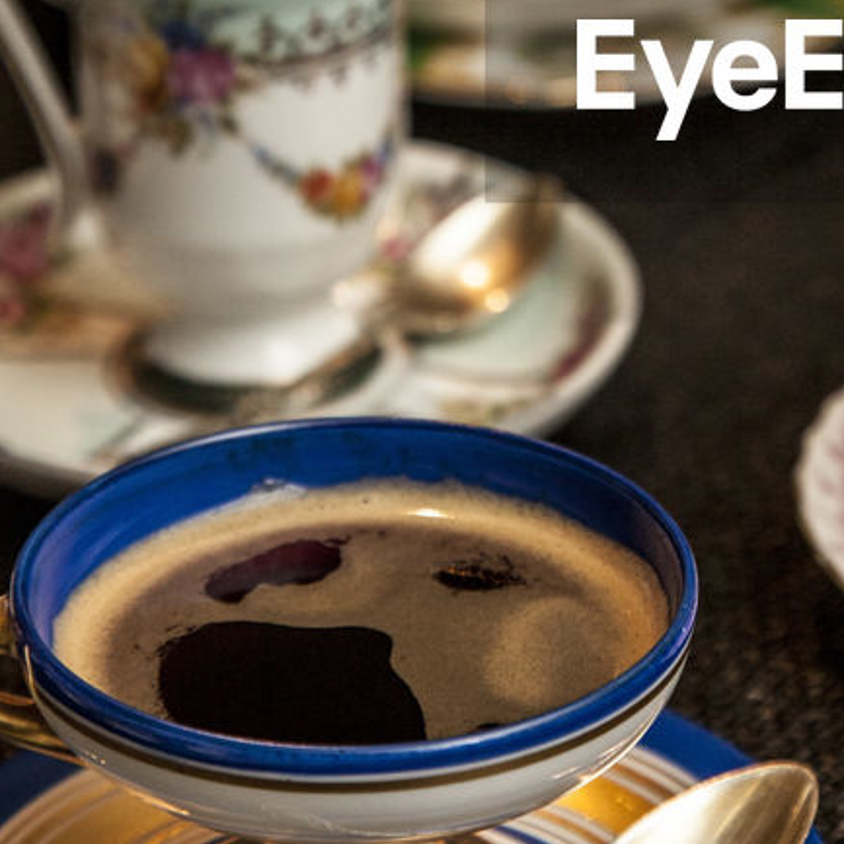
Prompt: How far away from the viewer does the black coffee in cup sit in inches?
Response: 19.9 inches

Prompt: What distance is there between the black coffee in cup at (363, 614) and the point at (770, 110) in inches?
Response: 8.8 inches

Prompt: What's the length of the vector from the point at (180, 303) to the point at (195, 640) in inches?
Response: 4.8 inches

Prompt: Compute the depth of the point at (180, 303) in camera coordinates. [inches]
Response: 24.2 inches

